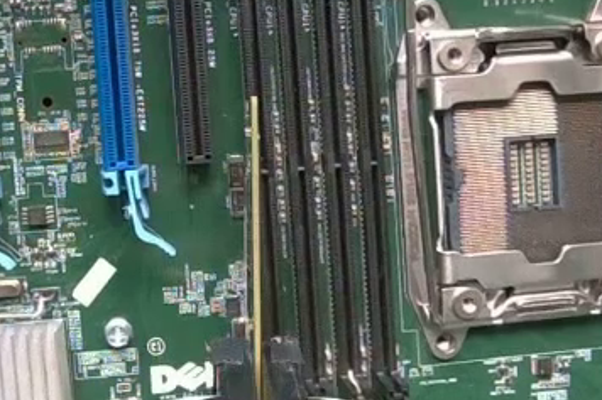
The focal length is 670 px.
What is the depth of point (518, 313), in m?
0.188
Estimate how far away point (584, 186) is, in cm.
19.1
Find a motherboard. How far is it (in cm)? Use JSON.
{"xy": [237, 41], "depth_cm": 18.6}
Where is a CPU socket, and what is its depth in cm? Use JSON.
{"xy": [526, 122], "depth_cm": 18.9}
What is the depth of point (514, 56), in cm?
18.7
